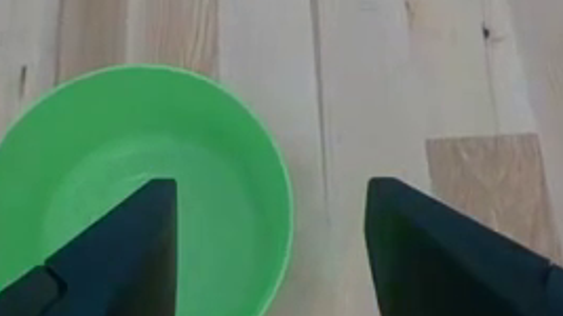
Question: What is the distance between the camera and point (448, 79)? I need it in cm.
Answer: 30.8 centimeters

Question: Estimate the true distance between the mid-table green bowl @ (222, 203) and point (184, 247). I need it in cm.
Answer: 2.4 centimeters

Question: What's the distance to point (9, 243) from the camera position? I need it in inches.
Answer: 10.3 inches

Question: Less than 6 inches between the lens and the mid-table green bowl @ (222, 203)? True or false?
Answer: False

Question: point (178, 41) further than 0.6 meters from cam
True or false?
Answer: False

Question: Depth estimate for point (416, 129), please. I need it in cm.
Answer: 30.1 centimeters

